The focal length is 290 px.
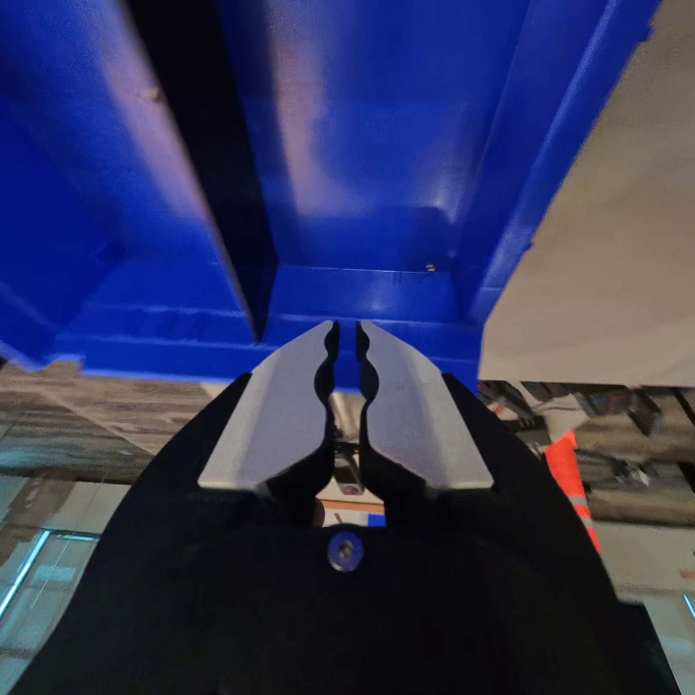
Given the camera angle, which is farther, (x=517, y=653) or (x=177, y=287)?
(x=177, y=287)

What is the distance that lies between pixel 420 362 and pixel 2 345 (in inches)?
9.23

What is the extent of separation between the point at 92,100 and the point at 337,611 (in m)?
0.240

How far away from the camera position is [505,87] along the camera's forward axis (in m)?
0.137

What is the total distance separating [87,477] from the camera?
15.168 feet

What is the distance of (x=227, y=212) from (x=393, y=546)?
14.5 centimetres

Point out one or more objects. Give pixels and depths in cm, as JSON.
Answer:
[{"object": "small nut", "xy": [430, 268], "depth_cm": 21.7}]

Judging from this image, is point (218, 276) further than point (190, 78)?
Yes

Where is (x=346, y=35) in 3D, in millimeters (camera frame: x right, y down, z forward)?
(0, -137, 128)

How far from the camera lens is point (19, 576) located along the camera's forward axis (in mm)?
3939

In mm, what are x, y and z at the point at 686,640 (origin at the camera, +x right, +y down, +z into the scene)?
(3715, 3219, 3199)

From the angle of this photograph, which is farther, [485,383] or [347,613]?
[485,383]

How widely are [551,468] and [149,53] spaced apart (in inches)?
104.73

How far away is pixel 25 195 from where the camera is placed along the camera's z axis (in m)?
0.170

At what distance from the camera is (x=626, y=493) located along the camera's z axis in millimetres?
3155

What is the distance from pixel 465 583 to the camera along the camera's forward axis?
45 millimetres

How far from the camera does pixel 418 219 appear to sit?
0.627ft

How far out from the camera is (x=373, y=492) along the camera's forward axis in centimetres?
7.6
